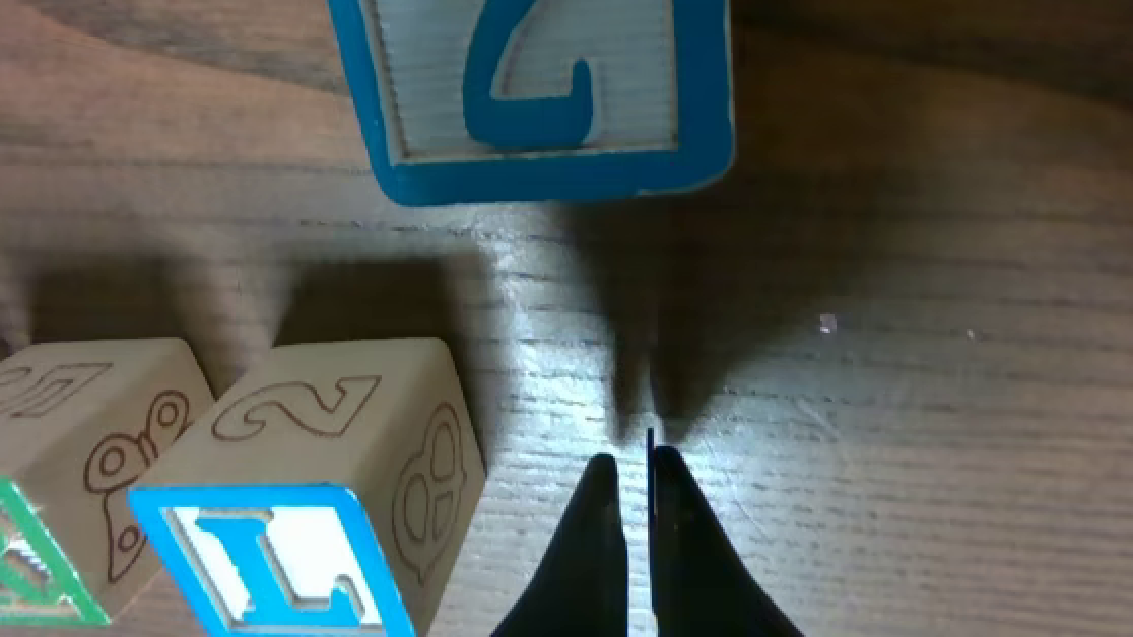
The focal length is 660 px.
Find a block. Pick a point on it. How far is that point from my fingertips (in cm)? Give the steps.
Where the fingertips would meet: pixel (617, 510), depth ≈ 9.5 cm
Block: pixel (307, 502), depth ≈ 7.5 cm
Forward = object depth - fingertip depth = 7.5 - 9.5 = -2.0 cm
Right of the fingertips ≈ -3.5 cm
Down from the fingertips ≈ -0.8 cm
Total distance = sqrt(forward^2 + right^2 + down^2) = sqrt((-2.0)^2 + (-3.5)^2 + (-0.8)^2) = 4.1 cm
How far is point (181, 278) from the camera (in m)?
0.098
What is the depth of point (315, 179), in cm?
8.9
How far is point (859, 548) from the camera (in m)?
0.107
